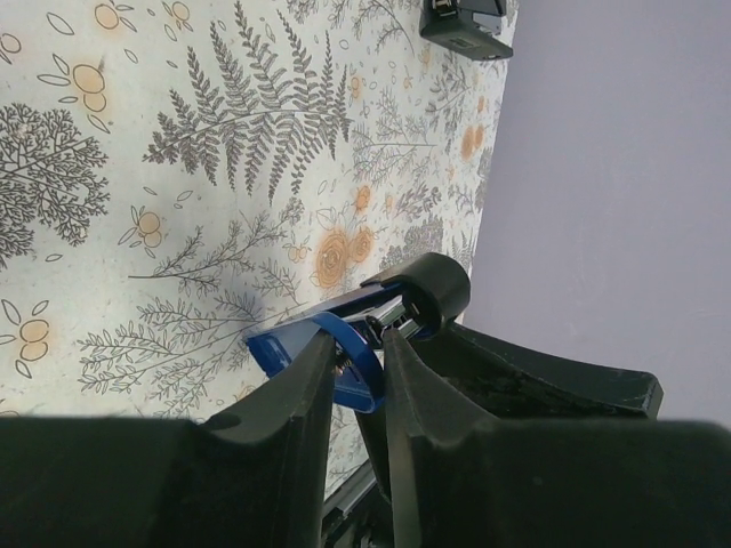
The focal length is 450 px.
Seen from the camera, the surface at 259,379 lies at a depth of 28.9 cm.
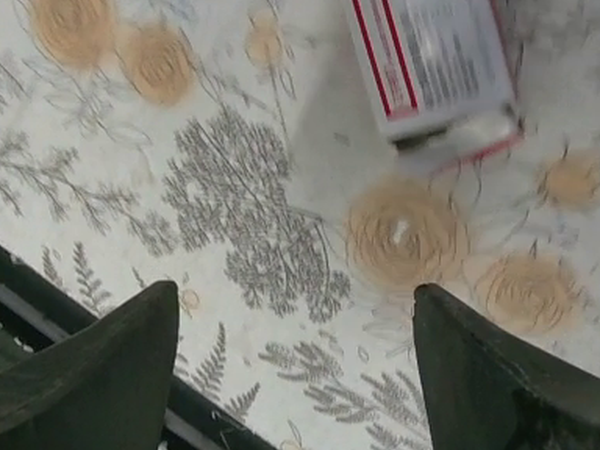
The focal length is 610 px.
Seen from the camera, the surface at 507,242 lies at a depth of 18.9 cm.
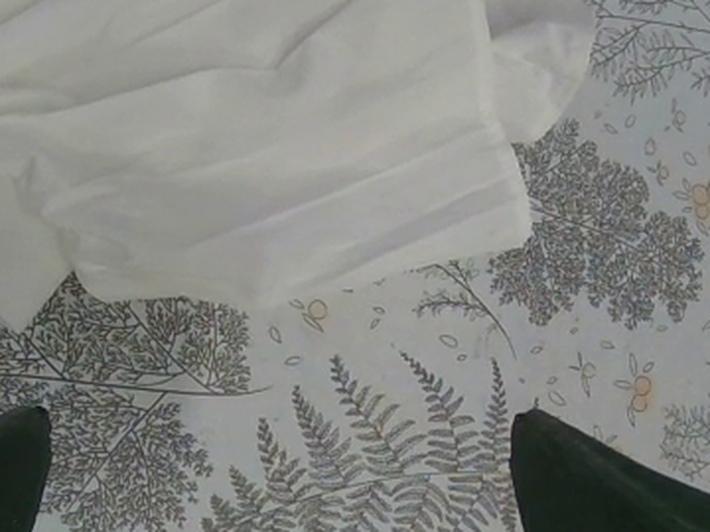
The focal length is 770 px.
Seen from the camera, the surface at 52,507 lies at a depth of 24.6 cm.
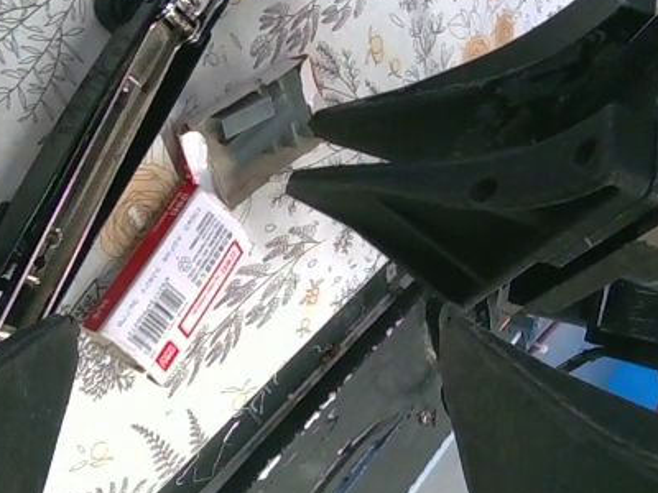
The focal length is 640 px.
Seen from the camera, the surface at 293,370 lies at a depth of 34.9 cm.
